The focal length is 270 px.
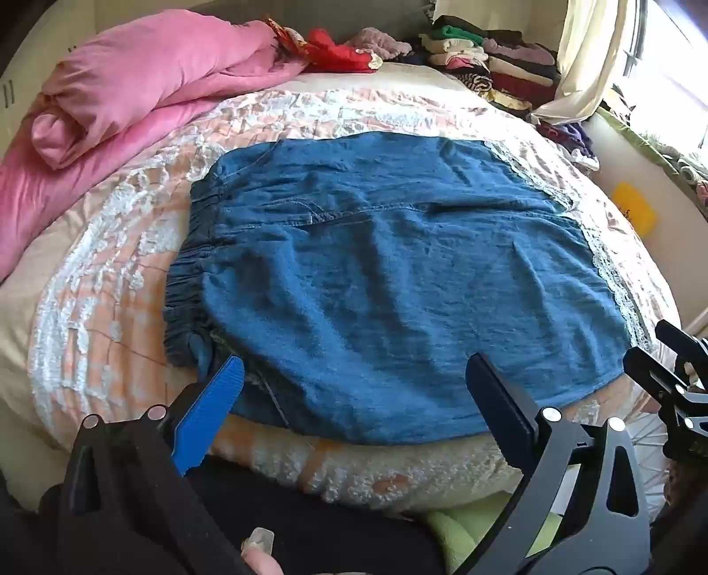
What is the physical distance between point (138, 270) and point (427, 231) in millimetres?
267

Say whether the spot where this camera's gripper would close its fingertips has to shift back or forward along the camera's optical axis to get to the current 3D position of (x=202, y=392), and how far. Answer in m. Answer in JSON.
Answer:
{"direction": "back", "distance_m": 0.055}

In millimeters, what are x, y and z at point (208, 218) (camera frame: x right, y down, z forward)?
(-128, -57, 213)

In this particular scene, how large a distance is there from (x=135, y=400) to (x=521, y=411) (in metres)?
0.24

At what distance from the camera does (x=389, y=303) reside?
0.629 feet

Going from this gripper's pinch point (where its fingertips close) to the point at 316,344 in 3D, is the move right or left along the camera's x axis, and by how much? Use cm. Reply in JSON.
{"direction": "left", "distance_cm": 2.2}

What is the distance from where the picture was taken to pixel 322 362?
0.16m

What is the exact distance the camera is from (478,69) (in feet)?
3.81

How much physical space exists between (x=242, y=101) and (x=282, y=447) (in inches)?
26.56

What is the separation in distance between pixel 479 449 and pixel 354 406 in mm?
104

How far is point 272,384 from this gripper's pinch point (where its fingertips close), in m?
0.05

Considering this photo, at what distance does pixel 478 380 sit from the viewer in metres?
0.09

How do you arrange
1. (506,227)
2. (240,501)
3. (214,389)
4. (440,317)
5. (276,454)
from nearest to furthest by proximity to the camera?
1. (214,389)
2. (240,501)
3. (276,454)
4. (440,317)
5. (506,227)

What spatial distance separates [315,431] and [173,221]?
9.80 inches

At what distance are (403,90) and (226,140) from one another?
0.64 meters

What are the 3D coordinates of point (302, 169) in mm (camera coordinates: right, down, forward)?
(-52, -119, 264)

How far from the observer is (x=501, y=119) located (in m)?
0.58

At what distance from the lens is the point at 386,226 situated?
22.3cm

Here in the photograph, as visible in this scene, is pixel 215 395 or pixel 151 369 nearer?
pixel 215 395

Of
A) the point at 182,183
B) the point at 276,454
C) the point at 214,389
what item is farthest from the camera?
the point at 182,183

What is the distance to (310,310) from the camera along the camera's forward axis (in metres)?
0.17

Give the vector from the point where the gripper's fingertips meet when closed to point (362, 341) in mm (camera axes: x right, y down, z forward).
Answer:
(7, 4, 47)

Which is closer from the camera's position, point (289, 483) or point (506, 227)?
point (289, 483)

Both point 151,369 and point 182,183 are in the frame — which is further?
point 182,183

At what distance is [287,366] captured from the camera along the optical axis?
5.66 inches

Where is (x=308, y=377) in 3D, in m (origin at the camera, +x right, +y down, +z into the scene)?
(-0.025, 0.053, 0.146)

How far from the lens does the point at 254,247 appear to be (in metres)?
0.18
